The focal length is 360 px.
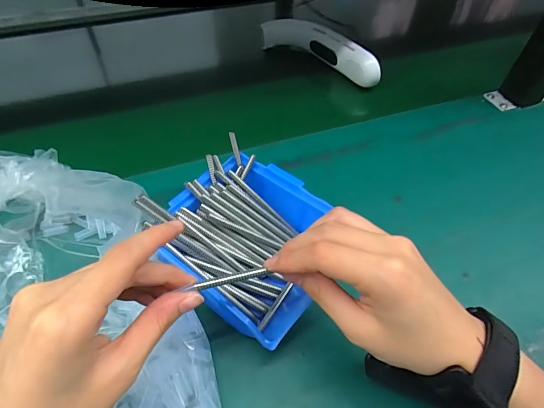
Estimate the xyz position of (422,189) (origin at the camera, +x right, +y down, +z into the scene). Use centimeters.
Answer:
(17.0, -1.6, 40.3)

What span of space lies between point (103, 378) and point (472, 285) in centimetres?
31.6

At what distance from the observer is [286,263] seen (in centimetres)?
21.3

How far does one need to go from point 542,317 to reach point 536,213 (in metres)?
0.126

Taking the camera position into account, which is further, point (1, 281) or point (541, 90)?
point (541, 90)

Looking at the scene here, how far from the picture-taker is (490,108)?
0.501 metres

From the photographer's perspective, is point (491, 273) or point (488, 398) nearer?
point (488, 398)

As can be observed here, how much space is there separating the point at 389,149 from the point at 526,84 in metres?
0.217

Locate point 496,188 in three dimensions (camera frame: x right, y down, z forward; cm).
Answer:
(25.6, -1.8, 40.9)

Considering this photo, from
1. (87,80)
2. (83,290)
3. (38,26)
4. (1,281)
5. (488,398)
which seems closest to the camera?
(83,290)

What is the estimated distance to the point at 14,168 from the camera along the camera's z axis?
1.068 ft

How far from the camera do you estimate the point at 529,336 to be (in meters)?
0.306

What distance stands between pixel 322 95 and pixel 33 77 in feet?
4.707

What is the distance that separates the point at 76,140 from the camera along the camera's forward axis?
1133 mm

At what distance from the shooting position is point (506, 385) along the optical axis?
0.191 meters

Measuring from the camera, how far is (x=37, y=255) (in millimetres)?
258

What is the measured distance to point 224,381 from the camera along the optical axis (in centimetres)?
27.8

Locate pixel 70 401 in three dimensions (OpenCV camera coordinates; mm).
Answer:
(-88, 86, 156)

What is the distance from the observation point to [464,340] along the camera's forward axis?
196 mm

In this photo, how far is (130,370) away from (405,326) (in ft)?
0.473

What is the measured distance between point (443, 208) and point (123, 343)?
33.4cm

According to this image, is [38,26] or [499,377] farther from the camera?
[38,26]

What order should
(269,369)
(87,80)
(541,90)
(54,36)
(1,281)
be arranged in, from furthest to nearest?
1. (87,80)
2. (54,36)
3. (541,90)
4. (269,369)
5. (1,281)
